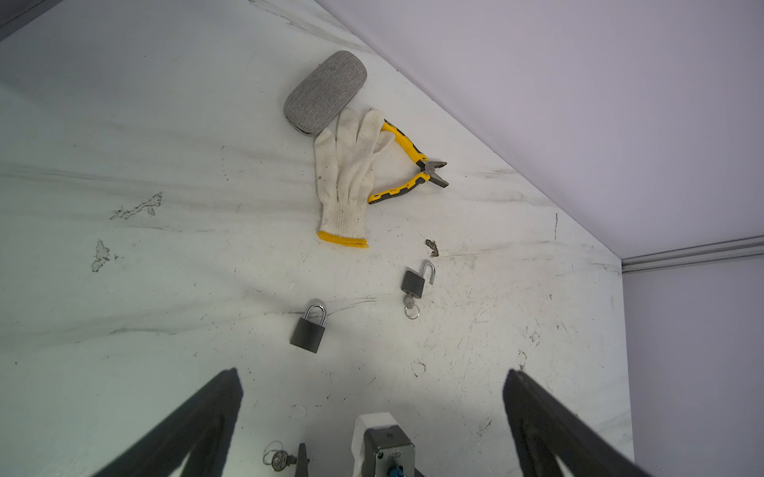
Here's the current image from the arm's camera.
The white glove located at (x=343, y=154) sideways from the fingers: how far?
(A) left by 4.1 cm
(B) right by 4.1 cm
(A) left by 4.1 cm
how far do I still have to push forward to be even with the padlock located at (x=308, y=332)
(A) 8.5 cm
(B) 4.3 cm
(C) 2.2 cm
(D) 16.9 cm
(D) 16.9 cm
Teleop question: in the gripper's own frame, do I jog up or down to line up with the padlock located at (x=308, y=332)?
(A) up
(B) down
(B) down
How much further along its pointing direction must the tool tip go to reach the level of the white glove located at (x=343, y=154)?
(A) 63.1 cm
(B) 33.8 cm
(B) 33.8 cm
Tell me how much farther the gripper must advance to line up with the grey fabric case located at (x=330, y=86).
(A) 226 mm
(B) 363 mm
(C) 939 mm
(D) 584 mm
(B) 363 mm
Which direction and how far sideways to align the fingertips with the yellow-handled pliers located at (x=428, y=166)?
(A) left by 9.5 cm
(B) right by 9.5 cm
(B) right by 9.5 cm
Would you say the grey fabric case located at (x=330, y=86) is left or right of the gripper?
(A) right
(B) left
(B) left
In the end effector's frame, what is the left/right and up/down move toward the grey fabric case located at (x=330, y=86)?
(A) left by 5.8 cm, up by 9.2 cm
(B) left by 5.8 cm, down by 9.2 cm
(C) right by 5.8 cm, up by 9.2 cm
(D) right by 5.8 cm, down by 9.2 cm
(A) left by 5.8 cm, up by 9.2 cm
